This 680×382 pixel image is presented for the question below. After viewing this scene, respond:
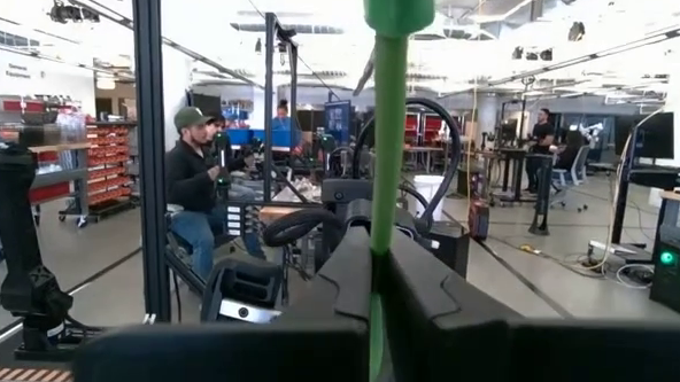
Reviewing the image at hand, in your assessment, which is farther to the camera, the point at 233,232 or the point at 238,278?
the point at 233,232

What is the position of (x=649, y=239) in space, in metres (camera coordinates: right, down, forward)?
(3.385, 0.527, 4.125)

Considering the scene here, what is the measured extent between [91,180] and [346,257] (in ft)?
17.136

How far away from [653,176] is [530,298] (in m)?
1.673

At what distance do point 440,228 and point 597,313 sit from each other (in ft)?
4.405

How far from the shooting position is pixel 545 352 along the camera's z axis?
0.035 m

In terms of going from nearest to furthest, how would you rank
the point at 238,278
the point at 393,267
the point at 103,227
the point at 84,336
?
the point at 393,267, the point at 238,278, the point at 84,336, the point at 103,227

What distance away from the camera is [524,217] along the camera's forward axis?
5417 mm

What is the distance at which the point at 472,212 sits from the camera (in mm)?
4725

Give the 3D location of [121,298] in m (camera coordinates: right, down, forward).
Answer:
(-1.608, 0.792, 2.683)

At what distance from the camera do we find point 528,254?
4.083 meters

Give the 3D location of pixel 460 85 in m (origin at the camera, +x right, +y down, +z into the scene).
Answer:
(1.648, -1.456, 5.119)

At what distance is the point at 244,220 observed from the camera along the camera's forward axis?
2.107 meters

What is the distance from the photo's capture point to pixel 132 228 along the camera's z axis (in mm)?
4333

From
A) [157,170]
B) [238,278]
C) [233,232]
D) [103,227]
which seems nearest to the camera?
[238,278]

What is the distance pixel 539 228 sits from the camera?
4920mm

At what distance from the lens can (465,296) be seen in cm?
6.6

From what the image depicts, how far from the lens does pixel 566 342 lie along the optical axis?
0.035 m

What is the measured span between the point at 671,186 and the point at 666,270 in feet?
2.549

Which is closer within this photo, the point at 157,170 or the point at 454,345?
the point at 454,345

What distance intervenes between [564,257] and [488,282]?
123.4 centimetres

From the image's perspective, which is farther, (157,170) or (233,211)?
(233,211)

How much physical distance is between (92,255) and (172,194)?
182.5 centimetres
